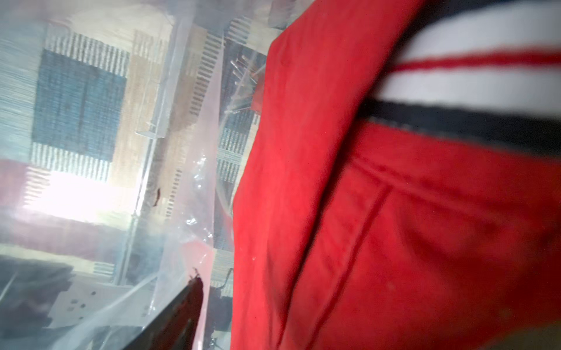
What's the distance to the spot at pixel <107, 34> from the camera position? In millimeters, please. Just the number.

530

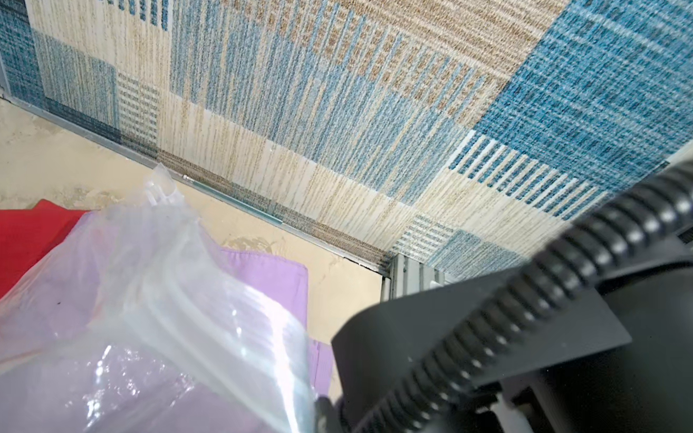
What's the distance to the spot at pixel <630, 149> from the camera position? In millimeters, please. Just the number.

445

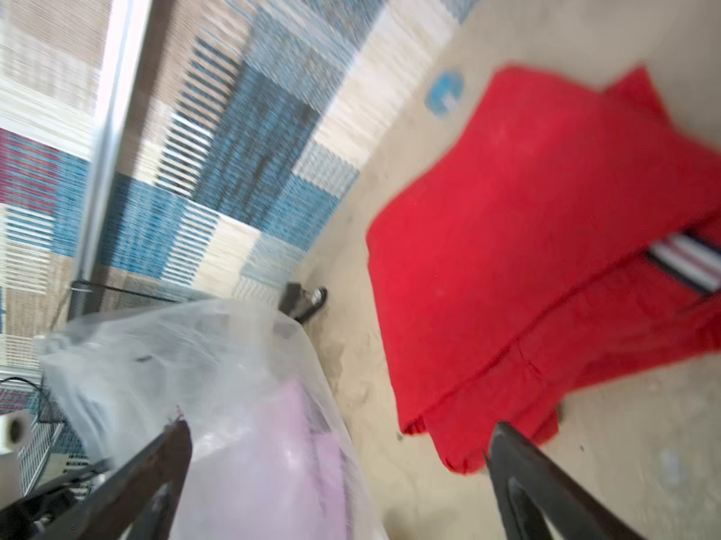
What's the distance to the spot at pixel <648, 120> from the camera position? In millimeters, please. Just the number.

202

